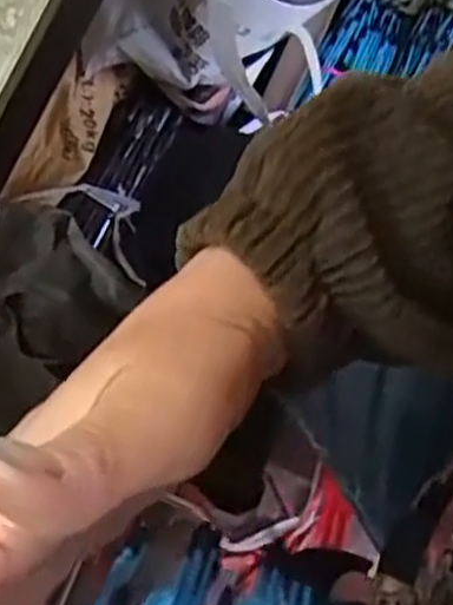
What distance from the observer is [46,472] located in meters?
0.17

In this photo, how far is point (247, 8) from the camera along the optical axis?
31.95 inches

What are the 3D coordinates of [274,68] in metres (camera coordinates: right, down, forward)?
(0.052, -0.256, 0.909)

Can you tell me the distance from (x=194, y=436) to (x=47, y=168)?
39.05 inches

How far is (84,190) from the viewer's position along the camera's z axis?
1.08 metres

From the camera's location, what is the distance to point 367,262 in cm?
24.3

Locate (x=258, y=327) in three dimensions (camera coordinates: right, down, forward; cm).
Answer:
(0.9, 0.7, 23.9)

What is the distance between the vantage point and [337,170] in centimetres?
23.8

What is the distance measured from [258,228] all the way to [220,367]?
4.6 centimetres

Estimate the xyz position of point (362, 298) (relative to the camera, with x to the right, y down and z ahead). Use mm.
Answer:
(39, -1, 246)

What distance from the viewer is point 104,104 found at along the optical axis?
1.12 meters

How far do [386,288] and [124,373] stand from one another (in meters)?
0.09

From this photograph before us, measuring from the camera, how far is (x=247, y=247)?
244mm

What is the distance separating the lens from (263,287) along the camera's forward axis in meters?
0.24

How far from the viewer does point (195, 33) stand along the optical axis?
831mm

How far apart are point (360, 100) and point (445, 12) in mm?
948
